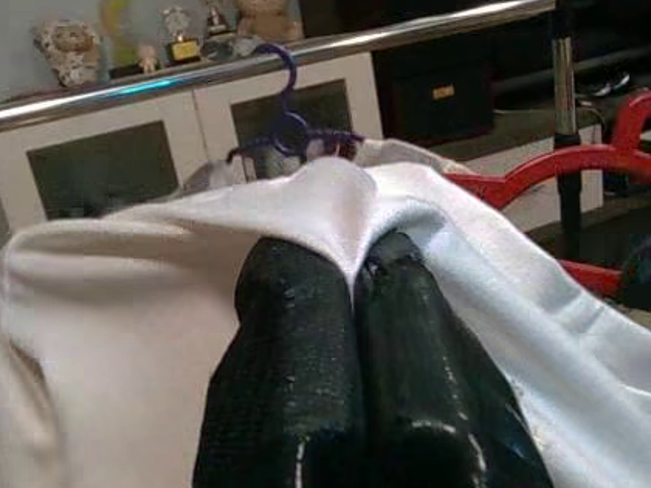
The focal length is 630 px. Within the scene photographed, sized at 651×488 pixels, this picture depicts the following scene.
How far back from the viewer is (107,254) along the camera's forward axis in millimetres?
143

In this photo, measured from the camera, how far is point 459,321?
75 mm

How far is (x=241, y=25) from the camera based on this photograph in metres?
1.306

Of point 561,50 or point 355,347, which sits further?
point 561,50

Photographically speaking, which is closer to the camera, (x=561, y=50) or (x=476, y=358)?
(x=476, y=358)

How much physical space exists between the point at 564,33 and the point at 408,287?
785 mm

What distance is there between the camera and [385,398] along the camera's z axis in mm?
64

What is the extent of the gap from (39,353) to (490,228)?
110 millimetres

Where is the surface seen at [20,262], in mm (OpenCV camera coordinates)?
(-77, 5, 153)

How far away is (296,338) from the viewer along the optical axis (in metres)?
0.066

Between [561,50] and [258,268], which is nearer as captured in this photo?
[258,268]

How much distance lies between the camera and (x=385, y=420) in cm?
6.2

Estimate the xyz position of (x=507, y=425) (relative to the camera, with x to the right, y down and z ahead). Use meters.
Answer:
(0.018, 0.018, 0.064)

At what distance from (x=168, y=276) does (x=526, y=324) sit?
7.2cm

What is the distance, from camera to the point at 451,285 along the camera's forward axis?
0.359 feet

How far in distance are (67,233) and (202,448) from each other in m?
0.099

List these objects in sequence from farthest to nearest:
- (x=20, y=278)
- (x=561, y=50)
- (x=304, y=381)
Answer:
(x=561, y=50)
(x=20, y=278)
(x=304, y=381)

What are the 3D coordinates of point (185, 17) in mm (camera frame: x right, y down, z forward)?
(-296, -476, 1274)

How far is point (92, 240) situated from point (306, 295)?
0.088 m

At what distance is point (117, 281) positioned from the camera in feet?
0.461

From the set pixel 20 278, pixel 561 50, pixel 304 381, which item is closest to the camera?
pixel 304 381

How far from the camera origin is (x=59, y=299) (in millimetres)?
150

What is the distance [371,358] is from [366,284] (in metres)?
0.013
